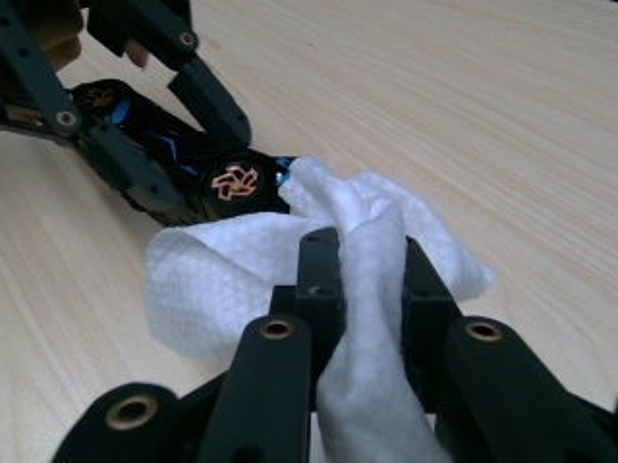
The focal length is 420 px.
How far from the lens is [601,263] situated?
0.645 feet

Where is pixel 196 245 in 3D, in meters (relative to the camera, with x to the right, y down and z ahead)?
(-0.027, 0.003, 0.100)

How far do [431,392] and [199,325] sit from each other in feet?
0.180

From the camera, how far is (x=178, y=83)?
0.170 metres

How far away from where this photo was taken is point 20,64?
0.441 feet

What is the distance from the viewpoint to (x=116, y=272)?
20.3cm

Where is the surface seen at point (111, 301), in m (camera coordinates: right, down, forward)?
(-0.091, 0.032, 0.192)

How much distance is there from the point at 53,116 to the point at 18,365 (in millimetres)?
107

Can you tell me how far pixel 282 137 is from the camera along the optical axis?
0.269 m

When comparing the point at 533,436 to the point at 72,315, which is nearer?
the point at 533,436

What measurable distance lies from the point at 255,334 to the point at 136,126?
13.8cm

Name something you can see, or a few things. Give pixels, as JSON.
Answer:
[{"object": "wipe", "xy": [290, 261]}]

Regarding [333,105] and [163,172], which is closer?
[163,172]

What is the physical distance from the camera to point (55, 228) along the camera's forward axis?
224 millimetres

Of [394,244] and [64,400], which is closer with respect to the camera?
[394,244]

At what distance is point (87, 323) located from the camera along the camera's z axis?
0.186 m

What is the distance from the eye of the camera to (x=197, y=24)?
389 millimetres
